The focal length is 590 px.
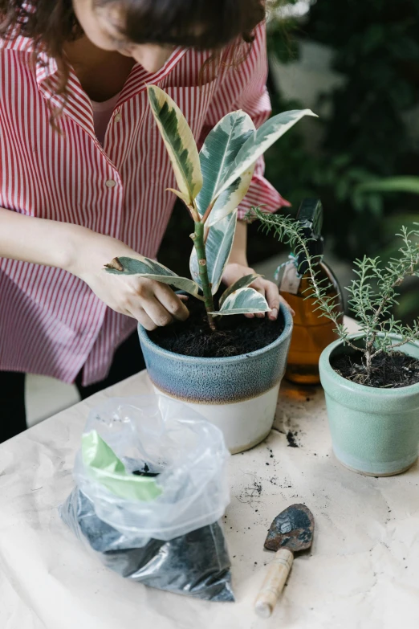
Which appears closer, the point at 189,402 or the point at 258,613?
the point at 258,613

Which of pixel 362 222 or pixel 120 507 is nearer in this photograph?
pixel 120 507

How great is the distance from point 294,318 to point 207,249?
0.60ft

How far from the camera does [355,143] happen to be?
2137mm

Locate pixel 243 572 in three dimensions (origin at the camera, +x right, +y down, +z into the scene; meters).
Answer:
(0.03, 0.26, 0.59)

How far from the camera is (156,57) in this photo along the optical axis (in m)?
0.57

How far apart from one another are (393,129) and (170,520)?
1.94m

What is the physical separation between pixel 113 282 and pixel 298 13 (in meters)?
1.71

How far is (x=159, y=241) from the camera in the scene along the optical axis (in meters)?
1.07

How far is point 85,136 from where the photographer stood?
30.8 inches

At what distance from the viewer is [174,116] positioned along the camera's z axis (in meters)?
0.61

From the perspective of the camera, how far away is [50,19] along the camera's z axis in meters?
0.58

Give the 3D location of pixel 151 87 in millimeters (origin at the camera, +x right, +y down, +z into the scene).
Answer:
(-58, -226, 584)

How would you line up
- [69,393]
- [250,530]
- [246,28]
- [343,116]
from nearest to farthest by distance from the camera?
[246,28]
[250,530]
[69,393]
[343,116]

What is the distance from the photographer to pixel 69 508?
2.06 ft

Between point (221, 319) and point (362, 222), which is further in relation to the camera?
point (362, 222)

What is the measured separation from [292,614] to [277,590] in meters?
0.03

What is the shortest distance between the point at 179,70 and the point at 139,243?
290 mm

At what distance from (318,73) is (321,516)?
6.63ft

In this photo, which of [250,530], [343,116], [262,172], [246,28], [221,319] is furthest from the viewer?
[343,116]

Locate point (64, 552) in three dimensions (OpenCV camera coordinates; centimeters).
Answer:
(-15, 25, 61)

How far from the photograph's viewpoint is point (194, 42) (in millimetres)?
520

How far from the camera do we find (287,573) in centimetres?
57
